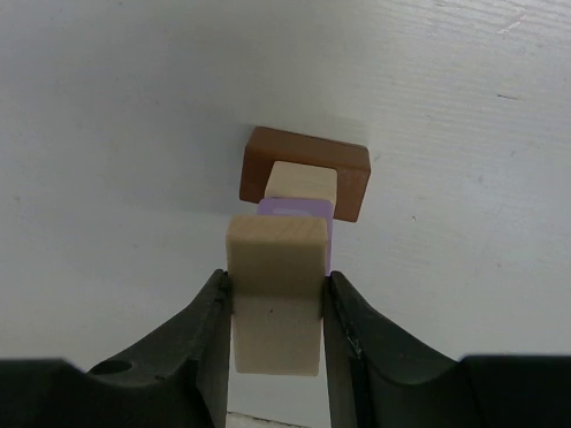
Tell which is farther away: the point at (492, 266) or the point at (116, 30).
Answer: The point at (492, 266).
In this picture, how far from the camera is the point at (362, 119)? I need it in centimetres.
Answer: Roughly 22.6 cm.
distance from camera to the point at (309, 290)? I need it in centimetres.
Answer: Roughly 13.8 cm.
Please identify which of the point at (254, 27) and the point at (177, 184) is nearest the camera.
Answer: The point at (254, 27).
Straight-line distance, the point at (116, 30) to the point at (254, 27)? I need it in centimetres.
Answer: Roughly 6.8 cm.
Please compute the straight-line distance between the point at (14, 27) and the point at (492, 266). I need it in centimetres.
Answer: Roughly 28.5 cm.
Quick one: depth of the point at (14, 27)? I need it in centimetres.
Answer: Roughly 22.1 cm.
